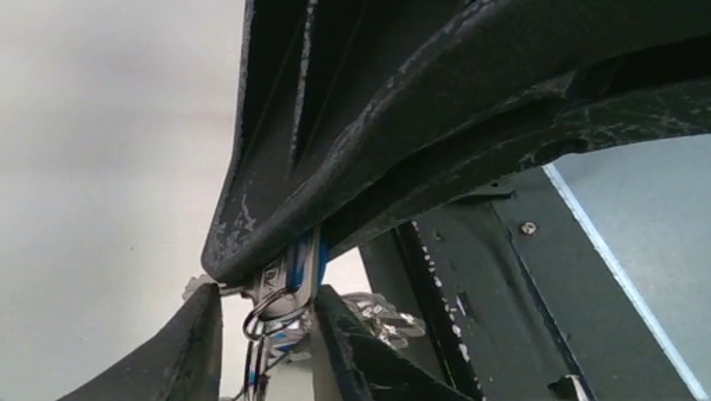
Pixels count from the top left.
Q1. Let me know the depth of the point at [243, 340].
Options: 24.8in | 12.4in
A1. 12.4in

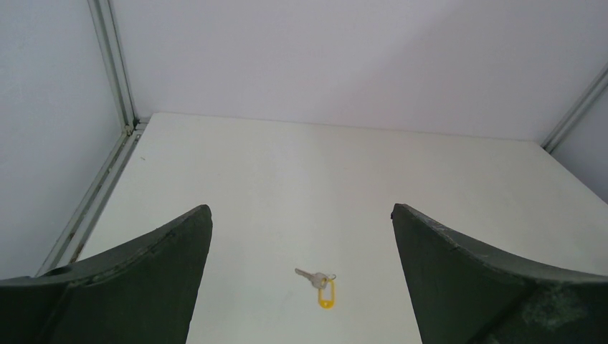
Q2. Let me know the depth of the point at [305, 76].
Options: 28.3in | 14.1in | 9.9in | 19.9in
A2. 28.3in

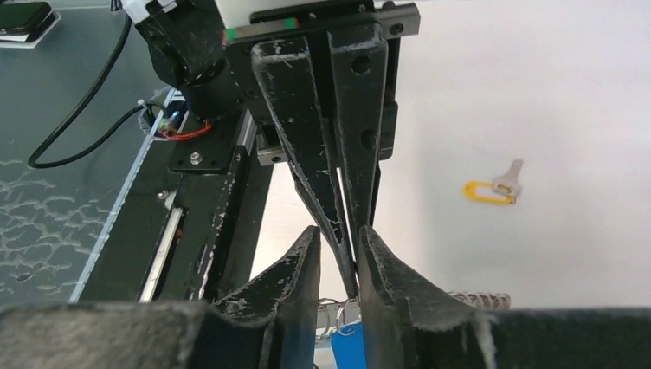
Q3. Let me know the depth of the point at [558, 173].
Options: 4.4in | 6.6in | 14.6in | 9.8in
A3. 14.6in

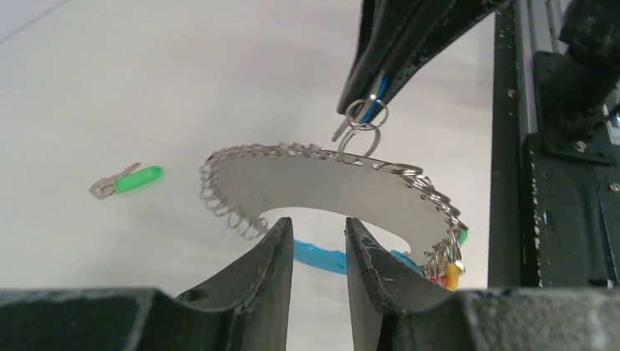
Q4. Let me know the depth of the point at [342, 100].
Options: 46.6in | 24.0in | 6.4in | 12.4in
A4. 6.4in

